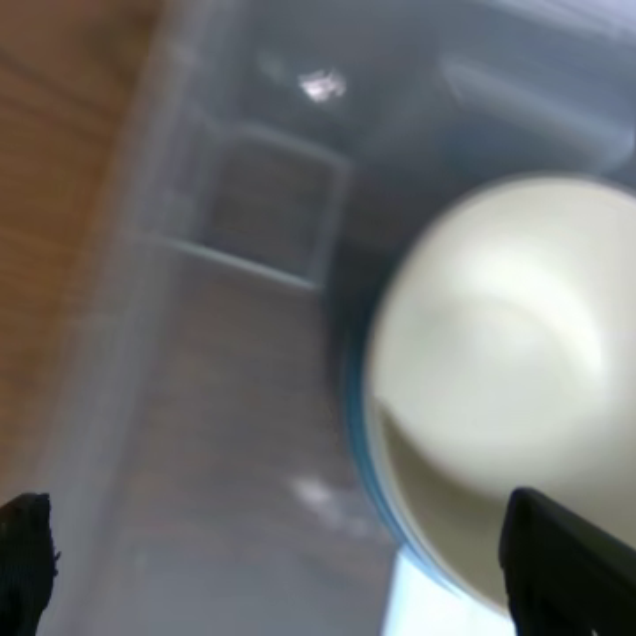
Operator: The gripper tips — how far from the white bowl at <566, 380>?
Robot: 9.1 inches
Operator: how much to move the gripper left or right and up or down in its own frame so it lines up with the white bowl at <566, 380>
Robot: right 5.7 inches, then down 3.0 inches
